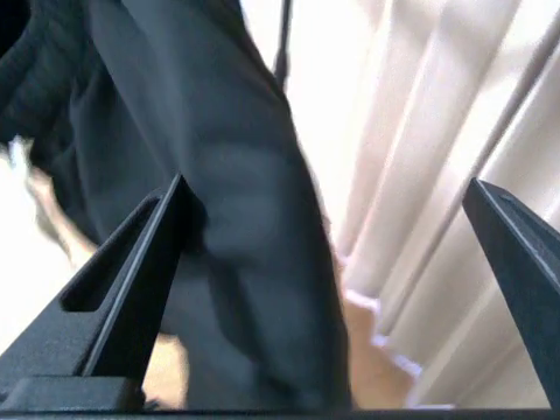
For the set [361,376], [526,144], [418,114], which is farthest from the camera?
[361,376]

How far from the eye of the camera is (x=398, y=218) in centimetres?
100.0

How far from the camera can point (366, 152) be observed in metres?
1.01

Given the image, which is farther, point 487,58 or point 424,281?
point 424,281

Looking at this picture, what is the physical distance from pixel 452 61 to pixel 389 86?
0.580 feet

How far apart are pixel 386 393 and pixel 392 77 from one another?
87.1 centimetres

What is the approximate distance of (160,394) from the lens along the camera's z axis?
0.99 meters

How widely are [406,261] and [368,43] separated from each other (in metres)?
0.57

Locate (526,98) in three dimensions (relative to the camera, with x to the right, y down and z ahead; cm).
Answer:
(40.1, -18.1, 58.1)

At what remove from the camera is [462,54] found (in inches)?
26.66

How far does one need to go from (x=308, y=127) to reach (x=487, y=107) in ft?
1.98

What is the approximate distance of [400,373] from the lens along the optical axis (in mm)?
1110

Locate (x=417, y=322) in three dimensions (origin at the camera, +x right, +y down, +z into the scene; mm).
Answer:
(390, 319, 1038)

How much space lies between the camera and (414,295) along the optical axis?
0.99m

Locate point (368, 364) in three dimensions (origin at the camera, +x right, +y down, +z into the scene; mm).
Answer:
(270, 471, 1123)

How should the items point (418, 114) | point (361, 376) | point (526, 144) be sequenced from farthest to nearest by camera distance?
point (361, 376)
point (418, 114)
point (526, 144)

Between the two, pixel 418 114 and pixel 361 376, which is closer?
pixel 418 114

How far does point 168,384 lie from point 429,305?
0.73 meters

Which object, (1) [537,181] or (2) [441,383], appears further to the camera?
(2) [441,383]

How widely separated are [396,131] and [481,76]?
26.8 cm

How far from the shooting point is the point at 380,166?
998 mm

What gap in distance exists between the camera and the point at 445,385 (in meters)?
0.99

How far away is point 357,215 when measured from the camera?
116.6 centimetres
